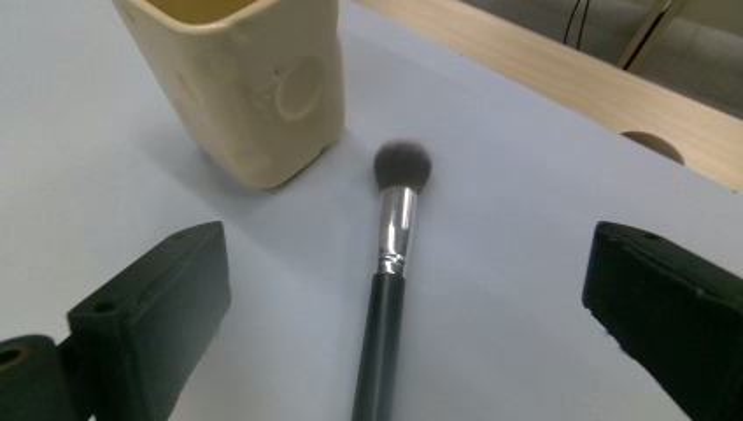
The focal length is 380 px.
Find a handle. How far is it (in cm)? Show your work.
Position in the image: (375, 381)
Edges: (363, 346), (396, 350)
Apparent span = sqrt((396 - 363)^2 + (350 - 346)^2) = 33 px
Physical span ≈ 1.5 cm
Depth = focal length * physical span / apparent span = 380 * 1.5 / 33 = 17.3 cm
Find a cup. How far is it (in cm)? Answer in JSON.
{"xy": [240, 55], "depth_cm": 15.3}
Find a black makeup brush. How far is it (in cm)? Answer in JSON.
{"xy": [400, 162], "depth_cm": 21.3}
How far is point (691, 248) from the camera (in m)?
0.209
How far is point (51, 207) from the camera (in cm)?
22.6
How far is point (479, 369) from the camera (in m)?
0.177
